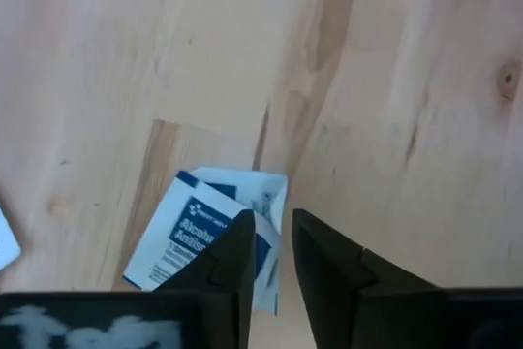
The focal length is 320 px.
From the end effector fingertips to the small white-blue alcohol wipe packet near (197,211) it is 3.3cm.
